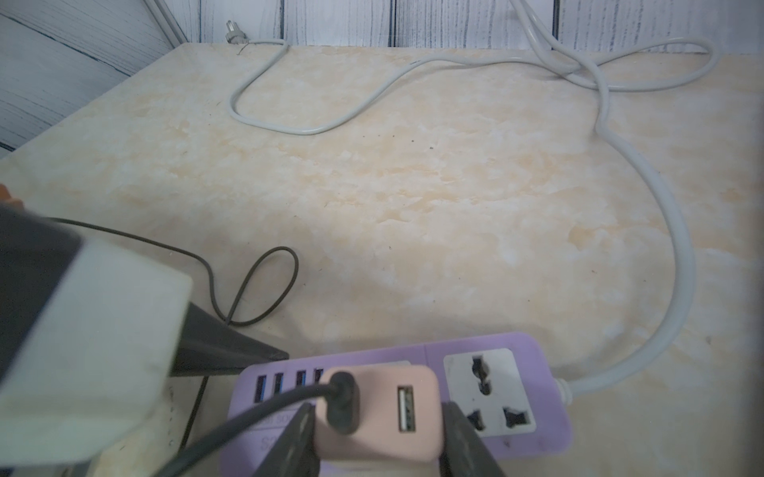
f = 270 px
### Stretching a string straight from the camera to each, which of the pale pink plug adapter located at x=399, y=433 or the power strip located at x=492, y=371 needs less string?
The pale pink plug adapter

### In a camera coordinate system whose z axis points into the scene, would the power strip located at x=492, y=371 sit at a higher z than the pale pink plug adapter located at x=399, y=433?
Yes

